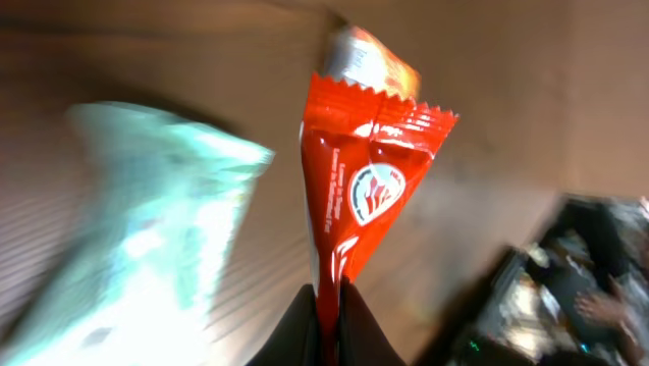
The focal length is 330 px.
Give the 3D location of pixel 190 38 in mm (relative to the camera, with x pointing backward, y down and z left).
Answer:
(-182, -80, 74)

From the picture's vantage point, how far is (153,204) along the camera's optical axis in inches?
5.78

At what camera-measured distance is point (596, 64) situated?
2.271 ft

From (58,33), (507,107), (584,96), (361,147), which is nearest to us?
(361,147)

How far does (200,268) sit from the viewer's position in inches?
6.82

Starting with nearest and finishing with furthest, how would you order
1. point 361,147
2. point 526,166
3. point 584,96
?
point 361,147, point 526,166, point 584,96

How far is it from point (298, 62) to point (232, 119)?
6.4 centimetres

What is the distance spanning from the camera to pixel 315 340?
2.89 inches

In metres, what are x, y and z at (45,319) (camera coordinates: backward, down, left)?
(-0.141, 0.059, 0.120)

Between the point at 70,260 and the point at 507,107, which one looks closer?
the point at 70,260

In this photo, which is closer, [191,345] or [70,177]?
[70,177]

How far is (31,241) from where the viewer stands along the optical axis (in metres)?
0.147

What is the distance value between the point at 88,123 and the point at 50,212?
4.4cm

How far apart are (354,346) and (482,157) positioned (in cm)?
43.5

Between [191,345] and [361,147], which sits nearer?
[361,147]

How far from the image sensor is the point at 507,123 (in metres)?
0.483

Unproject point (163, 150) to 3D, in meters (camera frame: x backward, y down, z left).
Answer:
(-0.155, -0.015, 0.076)

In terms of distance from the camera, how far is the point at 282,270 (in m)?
0.241

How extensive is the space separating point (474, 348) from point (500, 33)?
406mm

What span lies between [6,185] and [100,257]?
0.048 metres

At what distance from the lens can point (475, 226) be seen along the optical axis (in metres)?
0.447

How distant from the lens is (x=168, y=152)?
15.6 centimetres
